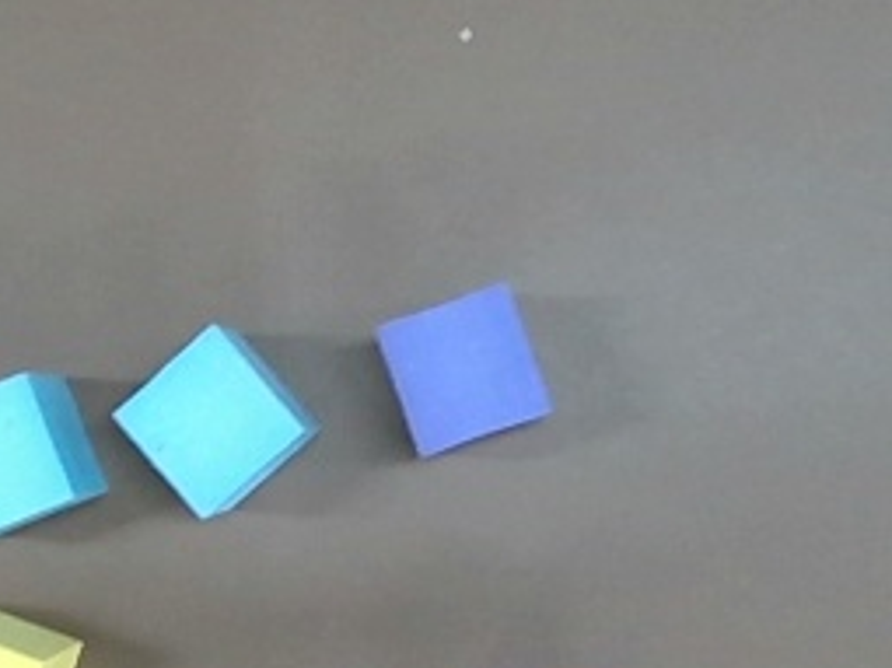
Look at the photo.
To make the light blue block at 5,456 bump the light blue cube at 215,421 by a sideways shove, should the shove go rightward or leftward, as the camera sees it?
Answer: Rightward.
To put the light blue block at 5,456 on the opposite side of the light blue cube at 215,421 in the camera's view, should it be moved right or left?
Answer: Right.
